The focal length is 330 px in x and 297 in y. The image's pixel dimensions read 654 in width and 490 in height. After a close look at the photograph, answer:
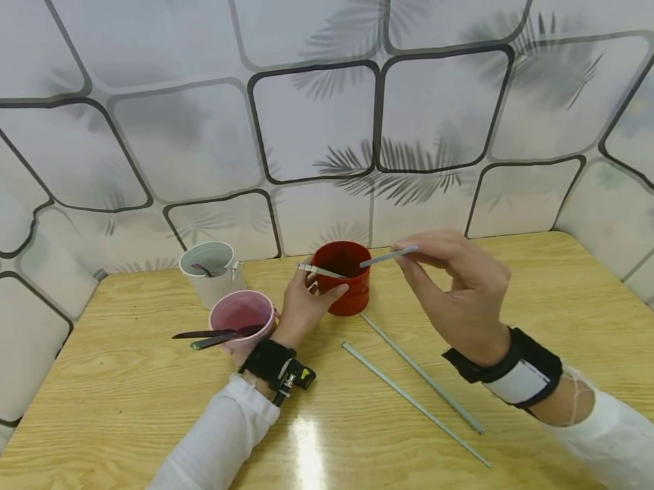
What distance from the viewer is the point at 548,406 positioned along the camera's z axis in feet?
1.055

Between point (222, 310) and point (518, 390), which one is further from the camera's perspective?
point (222, 310)

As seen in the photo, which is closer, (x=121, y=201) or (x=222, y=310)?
(x=222, y=310)

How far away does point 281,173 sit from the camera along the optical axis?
0.565 metres

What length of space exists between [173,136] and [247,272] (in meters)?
0.316

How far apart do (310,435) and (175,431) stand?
0.626 feet

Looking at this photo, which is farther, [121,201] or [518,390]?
[121,201]

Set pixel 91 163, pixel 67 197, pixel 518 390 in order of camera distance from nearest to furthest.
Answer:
1. pixel 518 390
2. pixel 91 163
3. pixel 67 197

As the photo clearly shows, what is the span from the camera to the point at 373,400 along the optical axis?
46.9 centimetres

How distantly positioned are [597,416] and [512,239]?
0.477 metres

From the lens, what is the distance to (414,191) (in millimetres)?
621

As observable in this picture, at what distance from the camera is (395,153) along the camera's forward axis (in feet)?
1.878

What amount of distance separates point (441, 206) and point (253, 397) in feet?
1.629

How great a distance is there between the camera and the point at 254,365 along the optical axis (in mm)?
409

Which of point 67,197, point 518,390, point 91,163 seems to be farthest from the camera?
point 67,197

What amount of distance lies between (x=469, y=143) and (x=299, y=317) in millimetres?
428

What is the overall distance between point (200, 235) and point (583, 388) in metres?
0.589

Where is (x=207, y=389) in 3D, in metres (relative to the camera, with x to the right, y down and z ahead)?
(-0.183, 0.247, 0.488)

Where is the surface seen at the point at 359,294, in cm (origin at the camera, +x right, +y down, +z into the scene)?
(5.1, 8.8, 53.3)

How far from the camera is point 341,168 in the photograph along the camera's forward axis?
577 mm

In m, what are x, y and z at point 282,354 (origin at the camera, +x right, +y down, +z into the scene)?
(-0.057, 0.157, 0.417)

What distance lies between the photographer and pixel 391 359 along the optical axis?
516 millimetres

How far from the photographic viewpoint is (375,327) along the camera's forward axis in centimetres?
55.9
